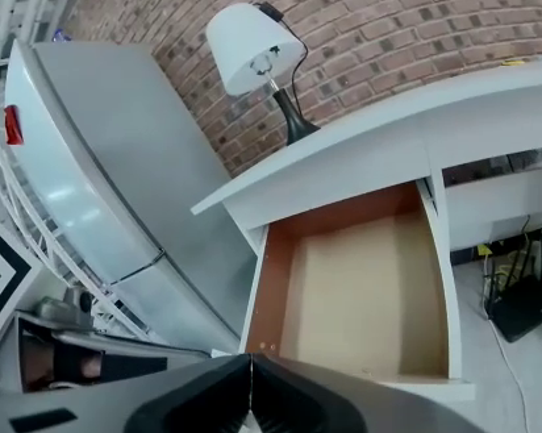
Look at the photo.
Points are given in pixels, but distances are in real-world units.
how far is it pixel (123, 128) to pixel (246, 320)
64.7 centimetres.
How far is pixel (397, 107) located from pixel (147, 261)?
56.3 centimetres.
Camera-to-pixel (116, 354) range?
7.5 centimetres.
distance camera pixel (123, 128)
50.9 centimetres.
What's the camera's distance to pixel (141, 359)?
8.2 centimetres.
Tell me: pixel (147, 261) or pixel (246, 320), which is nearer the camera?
Pixel (246, 320).
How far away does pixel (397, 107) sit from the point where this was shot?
15.0 centimetres.
